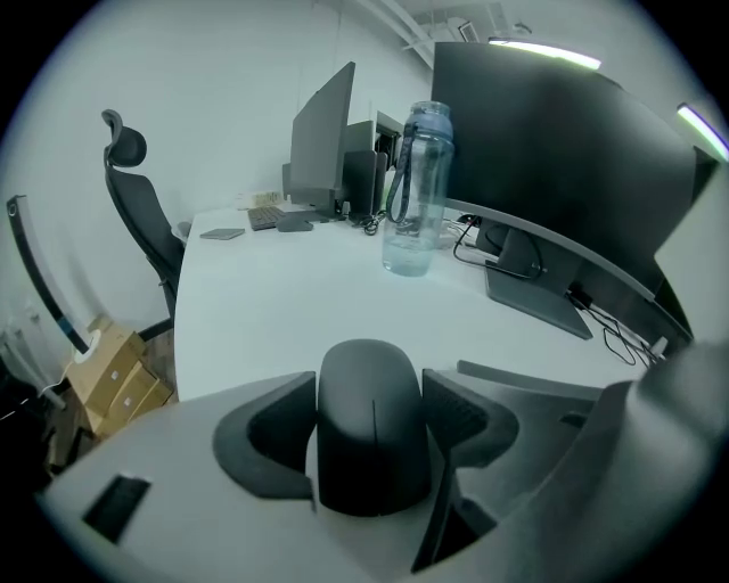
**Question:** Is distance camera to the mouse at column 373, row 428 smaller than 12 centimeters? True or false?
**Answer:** True

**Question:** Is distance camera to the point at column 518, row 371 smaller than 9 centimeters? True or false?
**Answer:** False

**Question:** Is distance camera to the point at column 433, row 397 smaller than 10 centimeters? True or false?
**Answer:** True

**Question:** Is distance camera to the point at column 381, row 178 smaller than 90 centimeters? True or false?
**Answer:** True

